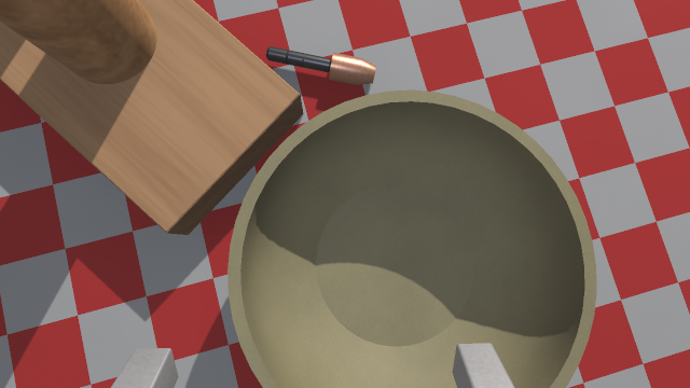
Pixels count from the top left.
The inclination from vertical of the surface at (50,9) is 0 degrees.
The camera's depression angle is 82 degrees.
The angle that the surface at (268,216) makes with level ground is 67 degrees.
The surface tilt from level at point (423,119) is 76 degrees.
